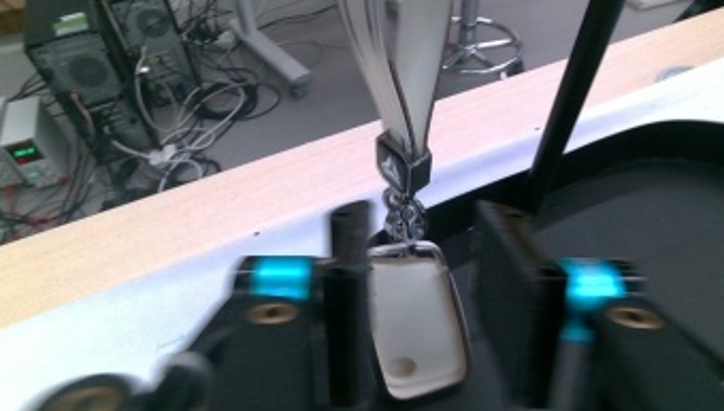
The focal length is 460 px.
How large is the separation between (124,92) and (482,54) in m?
1.044

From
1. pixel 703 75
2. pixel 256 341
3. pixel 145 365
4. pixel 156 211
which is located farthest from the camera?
pixel 703 75

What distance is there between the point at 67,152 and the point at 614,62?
5.048 feet

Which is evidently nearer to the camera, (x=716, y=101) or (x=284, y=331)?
(x=284, y=331)

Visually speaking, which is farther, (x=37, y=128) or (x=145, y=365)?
(x=37, y=128)

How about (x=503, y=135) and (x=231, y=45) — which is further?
(x=231, y=45)

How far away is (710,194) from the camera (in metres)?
0.261

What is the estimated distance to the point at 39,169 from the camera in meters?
1.319

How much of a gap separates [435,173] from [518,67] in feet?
4.110

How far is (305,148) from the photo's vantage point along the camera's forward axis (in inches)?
13.72

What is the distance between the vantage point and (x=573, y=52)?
0.176 metres

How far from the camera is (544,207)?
0.263 m

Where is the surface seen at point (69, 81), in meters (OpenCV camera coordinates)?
(-0.731, -0.308, 1.186)

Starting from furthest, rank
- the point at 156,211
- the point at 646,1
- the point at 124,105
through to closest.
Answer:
the point at 646,1
the point at 124,105
the point at 156,211

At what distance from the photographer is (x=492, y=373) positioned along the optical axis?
0.201m

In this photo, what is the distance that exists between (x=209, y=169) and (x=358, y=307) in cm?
132.8

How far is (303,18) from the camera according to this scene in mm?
1926

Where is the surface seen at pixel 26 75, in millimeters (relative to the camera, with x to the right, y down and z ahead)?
(-1266, -490, 1798)

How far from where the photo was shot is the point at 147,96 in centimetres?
147.0

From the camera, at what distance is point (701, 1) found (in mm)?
1162

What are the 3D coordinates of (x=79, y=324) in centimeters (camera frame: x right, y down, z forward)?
(-14.3, 6.1, 23.6)

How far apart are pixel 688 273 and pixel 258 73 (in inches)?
62.83

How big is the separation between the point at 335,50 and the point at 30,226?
111.7 cm
